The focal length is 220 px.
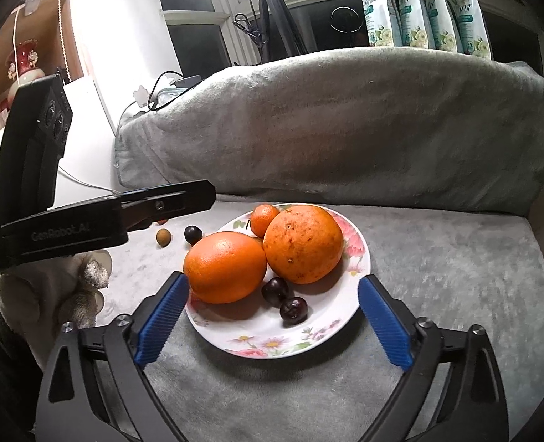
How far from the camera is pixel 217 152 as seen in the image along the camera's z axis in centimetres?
30.9

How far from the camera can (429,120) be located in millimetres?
168

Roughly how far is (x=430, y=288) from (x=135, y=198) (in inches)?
9.19

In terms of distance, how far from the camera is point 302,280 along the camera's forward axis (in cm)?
18.1

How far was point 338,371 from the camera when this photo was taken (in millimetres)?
131

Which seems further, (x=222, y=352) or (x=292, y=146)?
(x=292, y=146)

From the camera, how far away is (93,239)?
6.9 cm

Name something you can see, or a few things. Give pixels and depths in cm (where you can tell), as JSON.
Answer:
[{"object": "flowered white plate", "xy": [327, 331], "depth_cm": 13.6}, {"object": "dark cherry", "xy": [192, 232], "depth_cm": 29.4}, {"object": "small tangerine", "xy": [264, 219]}, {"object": "brown fruit", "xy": [162, 236], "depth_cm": 31.4}, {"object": "big grey cushion", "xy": [341, 132], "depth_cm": 22.2}]

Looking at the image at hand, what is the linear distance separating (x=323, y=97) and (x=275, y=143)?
84 millimetres

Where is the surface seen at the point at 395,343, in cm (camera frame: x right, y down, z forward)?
(4.9, 4.9, 6.8)

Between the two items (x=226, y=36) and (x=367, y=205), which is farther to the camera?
(x=226, y=36)

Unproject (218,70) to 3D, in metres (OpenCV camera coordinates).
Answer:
(-0.264, -0.736, 0.868)

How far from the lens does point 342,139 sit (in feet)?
0.746

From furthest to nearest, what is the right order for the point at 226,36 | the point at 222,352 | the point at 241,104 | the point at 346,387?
the point at 226,36
the point at 241,104
the point at 222,352
the point at 346,387

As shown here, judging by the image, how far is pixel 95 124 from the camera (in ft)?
1.276

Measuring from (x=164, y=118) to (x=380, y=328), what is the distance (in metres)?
0.395

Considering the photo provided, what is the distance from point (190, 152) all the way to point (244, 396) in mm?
344

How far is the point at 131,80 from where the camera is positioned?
1.419ft
